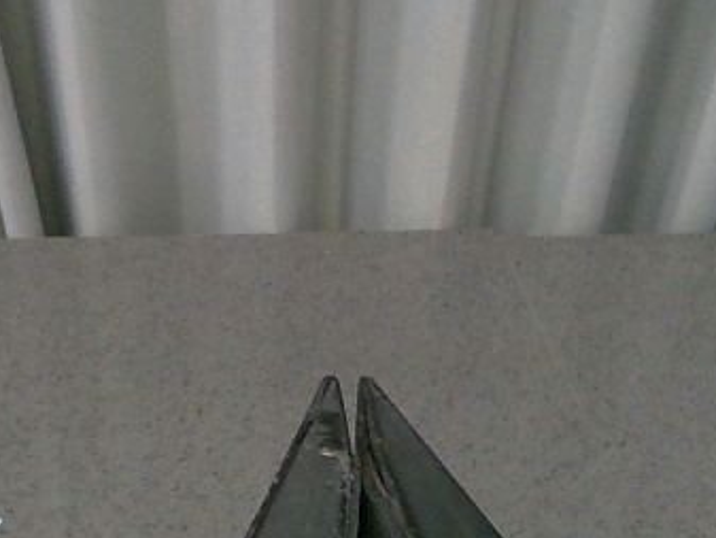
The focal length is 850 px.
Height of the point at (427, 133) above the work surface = 7.7 centimetres
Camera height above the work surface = 35.1 centimetres
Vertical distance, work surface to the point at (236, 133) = 7.3 centimetres
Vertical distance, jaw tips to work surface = 28.0 centimetres
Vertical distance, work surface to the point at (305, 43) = 14.4 centimetres
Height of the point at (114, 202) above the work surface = 1.7 centimetres
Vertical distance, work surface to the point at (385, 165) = 3.7 centimetres
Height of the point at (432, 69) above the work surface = 12.9 centimetres
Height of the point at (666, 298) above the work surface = 0.0 centimetres
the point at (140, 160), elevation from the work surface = 4.2 centimetres
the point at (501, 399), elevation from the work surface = 0.0 centimetres
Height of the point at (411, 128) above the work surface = 7.9 centimetres
